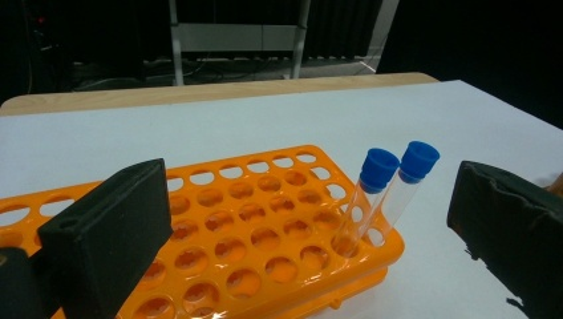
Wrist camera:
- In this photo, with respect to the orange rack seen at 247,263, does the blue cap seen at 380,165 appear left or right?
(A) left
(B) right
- B
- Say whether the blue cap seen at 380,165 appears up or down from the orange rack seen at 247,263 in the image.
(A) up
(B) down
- A
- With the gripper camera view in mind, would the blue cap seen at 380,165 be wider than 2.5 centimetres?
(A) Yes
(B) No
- B
